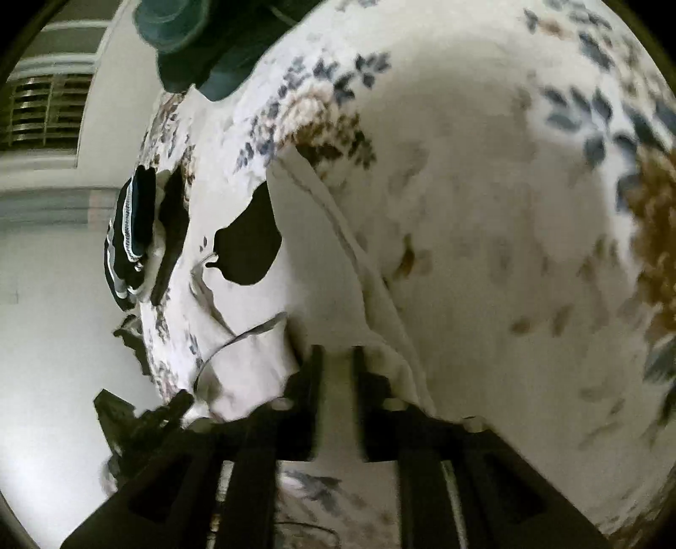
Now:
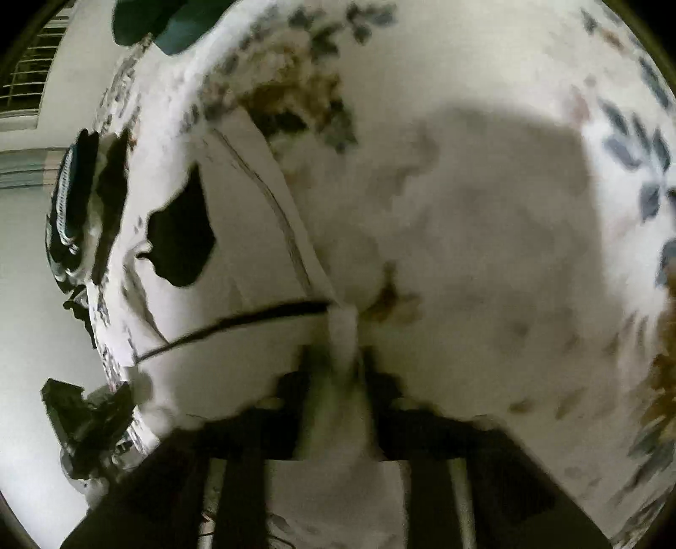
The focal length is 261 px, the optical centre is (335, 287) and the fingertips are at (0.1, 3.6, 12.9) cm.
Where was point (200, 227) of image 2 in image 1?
[265, 236]
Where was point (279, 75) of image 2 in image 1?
[316, 118]
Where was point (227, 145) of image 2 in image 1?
[286, 169]
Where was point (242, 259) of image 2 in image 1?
[303, 252]
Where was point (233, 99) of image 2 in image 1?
[281, 137]
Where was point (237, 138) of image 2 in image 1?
[293, 165]
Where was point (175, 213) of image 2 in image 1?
[241, 228]
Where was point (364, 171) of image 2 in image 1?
[384, 177]
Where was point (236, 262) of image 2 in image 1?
[299, 255]
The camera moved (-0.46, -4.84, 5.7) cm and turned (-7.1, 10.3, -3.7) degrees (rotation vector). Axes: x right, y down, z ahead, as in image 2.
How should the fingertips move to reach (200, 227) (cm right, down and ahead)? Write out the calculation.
Match in image 1: (265, 236)
Lens distortion: too large to triangulate
Depth ≈ 20.7 cm
Right of the camera ≈ -12.2 cm
Down from the camera ≈ -5.4 cm
From the fingertips = (right, down, depth) − fingertips = (-12.2, -5.4, 20.7) − (0.1, 3.6, 12.9) = (-12.3, -9.0, 7.8) cm
Is that point where the fingertips would close? no
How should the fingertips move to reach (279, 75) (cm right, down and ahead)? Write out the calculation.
Match in image 1: (316, 118)
Lens distortion: too large to triangulate
Depth ≈ 15.4 cm
Right of the camera ≈ -4.5 cm
Down from the camera ≈ -17.0 cm
From the fingertips = (right, down, depth) − fingertips = (-4.5, -17.0, 15.4) − (0.1, 3.6, 12.9) = (-4.6, -20.6, 2.5) cm
Is that point where the fingertips would close? no
